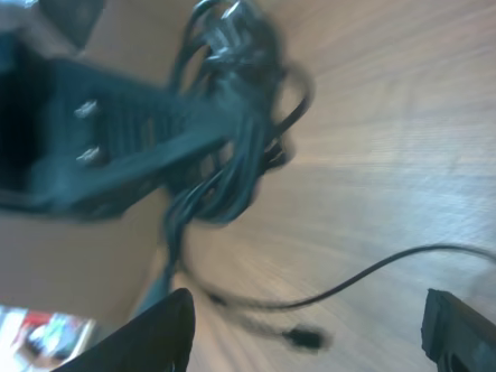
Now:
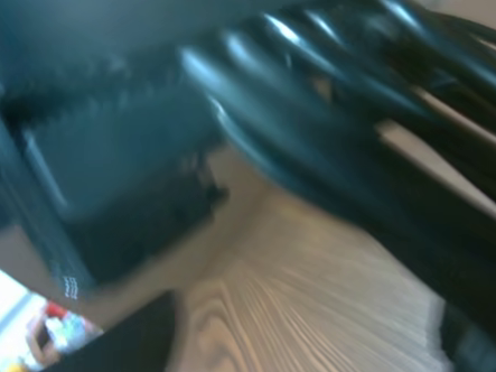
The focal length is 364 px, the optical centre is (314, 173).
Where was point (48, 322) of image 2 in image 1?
[35, 332]
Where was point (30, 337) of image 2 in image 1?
[21, 351]
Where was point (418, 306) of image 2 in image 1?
[339, 204]
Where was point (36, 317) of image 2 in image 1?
[21, 332]
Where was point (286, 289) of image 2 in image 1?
[232, 228]
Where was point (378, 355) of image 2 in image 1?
[314, 257]
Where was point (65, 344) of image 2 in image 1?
[59, 346]
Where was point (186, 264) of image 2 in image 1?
[141, 236]
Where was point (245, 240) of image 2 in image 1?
hidden
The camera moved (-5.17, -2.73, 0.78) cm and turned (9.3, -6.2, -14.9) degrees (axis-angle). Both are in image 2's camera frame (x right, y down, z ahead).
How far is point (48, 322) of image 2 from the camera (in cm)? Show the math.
Same point in image 1: (35, 332)
Lens distortion: small
Without the rotation = (35, 332) rotated by (-9.3, 6.2, 14.9) degrees = (39, 317)
Parallax in x = 39 − 48 = -9 px, too small to triangulate
Depth ≈ 168.5 cm
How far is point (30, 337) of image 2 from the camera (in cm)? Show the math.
Same point in image 1: (21, 351)
Lens distortion: small
Without the rotation = (21, 351) rotated by (-9.3, 6.2, 14.9) degrees = (20, 332)
Parallax in x = 20 − 30 = -10 px
Pixels from centre = 20 − 314 = -294 px
Depth = (focal length × move right − pixels from centre × move ahead) / parallax = (364 × (-5.17) − (-294) × 0.78) / (-10) = (-1881.88 − (-229.32)) / (-10) = -1652.56 / (-10) = 165.3 cm
